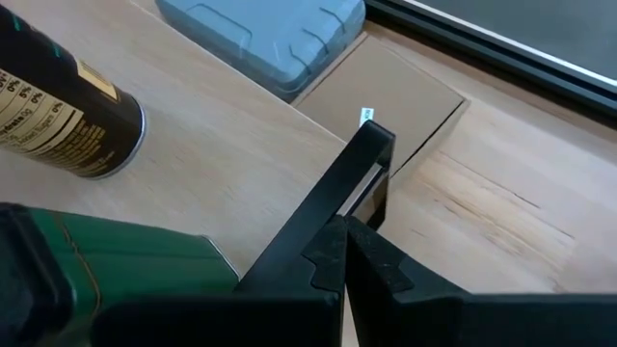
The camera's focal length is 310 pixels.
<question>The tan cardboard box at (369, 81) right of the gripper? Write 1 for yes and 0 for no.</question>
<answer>1</answer>
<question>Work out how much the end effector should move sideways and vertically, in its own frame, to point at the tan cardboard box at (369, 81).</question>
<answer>right 0.033 meters; up 0.038 meters</answer>
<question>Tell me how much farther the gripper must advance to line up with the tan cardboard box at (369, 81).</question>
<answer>0.167 meters</answer>
